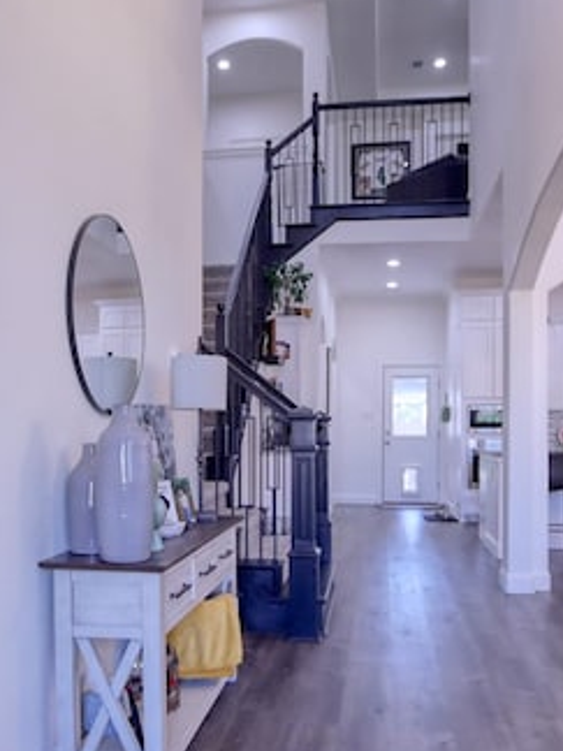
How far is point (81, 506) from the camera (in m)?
2.201
